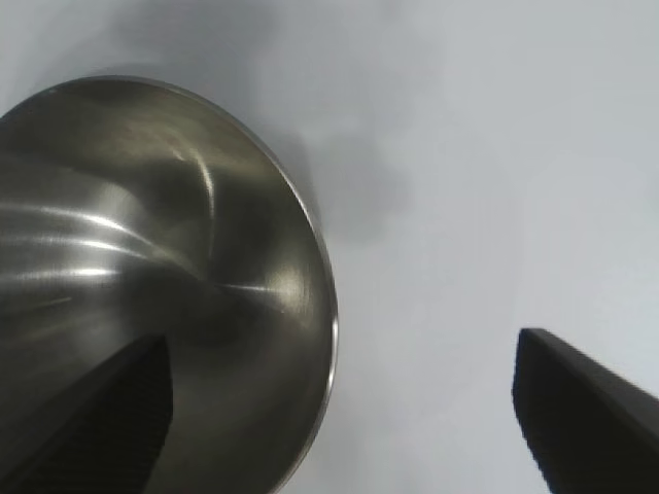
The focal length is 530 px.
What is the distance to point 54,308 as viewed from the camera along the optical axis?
0.287 meters

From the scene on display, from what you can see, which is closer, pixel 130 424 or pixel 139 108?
pixel 130 424

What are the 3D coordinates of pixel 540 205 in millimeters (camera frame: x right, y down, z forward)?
(113, -16, 289)

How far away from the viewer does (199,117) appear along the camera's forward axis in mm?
256

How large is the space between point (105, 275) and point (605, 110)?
29.0cm

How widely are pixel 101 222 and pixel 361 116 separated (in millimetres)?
158

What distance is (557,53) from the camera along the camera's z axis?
0.290m

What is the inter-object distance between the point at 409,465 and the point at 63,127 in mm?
251

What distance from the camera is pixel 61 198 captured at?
277 millimetres

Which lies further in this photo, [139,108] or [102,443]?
[139,108]

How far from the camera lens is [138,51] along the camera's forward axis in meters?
0.326

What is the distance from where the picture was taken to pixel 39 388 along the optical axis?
10.88 inches

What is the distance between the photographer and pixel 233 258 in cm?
29.8

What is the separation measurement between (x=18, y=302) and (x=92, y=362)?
51mm

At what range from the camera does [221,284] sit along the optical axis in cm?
30.0

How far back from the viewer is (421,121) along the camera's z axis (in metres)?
0.300

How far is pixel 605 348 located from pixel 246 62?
256 mm

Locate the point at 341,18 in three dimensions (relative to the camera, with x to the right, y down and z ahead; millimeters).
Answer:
(5, -126, 308)

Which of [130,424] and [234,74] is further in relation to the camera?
[234,74]

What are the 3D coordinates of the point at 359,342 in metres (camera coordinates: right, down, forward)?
(0.015, 0.061, 0.301)

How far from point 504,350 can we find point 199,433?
169 mm
